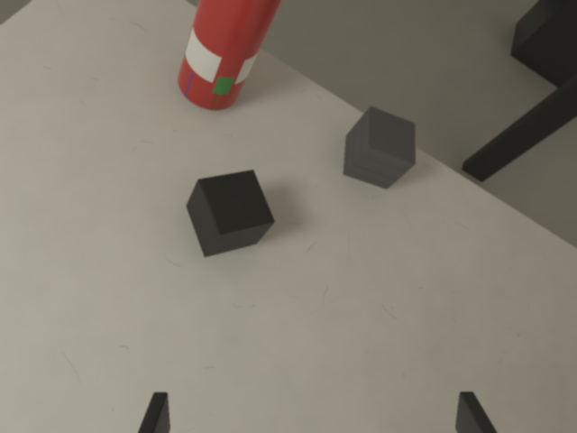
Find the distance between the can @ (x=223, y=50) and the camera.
roughly 354mm
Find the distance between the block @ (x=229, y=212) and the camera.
roughly 332mm
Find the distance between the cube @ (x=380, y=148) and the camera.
roughly 410mm
